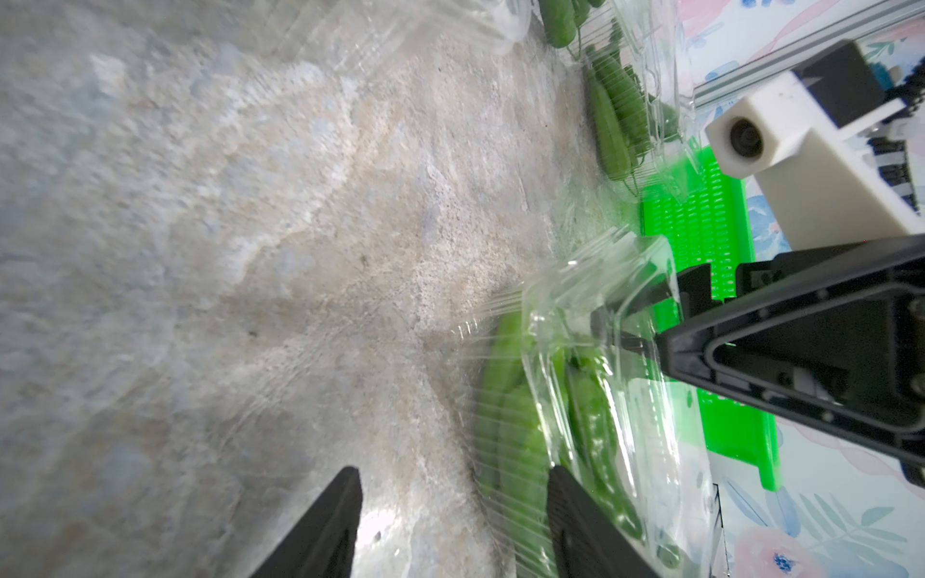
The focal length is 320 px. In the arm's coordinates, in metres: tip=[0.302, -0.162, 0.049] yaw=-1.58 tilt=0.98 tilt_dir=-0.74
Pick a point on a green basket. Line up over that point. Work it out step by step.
Green basket: at (705, 227)
Where the gripper would land: (387, 454)
Gap right in the picture: about 0.352 m
Gap up in the picture: about 0.164 m
Picture right, in the arm's axes = (cos(yaw), sin(yaw)) = (cos(-1.58), sin(-1.58)) = (-0.009, -1.000)
Picture up, in the arm's axes = (-sin(yaw), cos(yaw)) = (1.000, -0.009)
Move = gap right * picture right + gap up * picture up = 0.352 * (-0.009, -1.000) + 0.164 * (1.000, -0.009) = (0.161, -0.353) m
New position = tip + move = (0.302, -0.162) + (0.161, -0.353) = (0.463, -0.515) m
Distance to move = sqrt(0.161^2 + (-0.353)^2) = 0.388 m
Lined up before the move (within 0.02 m)? 0.388 >= 0.02, so no
